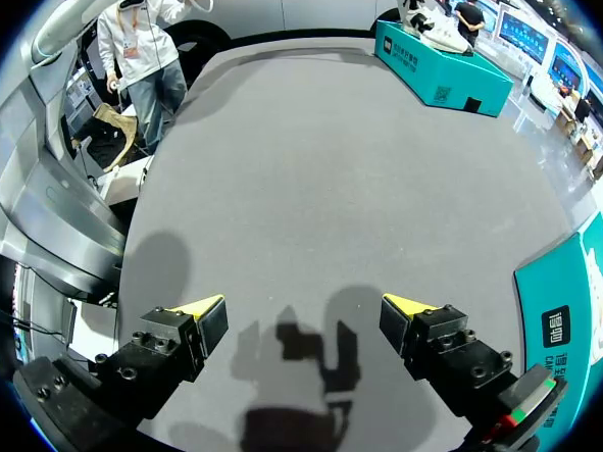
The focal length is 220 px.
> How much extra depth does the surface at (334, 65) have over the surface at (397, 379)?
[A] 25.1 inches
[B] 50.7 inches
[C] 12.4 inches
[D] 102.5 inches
C
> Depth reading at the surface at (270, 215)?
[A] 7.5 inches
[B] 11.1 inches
B
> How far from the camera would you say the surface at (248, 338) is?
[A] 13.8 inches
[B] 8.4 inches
B
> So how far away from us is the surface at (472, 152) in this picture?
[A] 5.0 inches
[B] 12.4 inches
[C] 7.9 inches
B
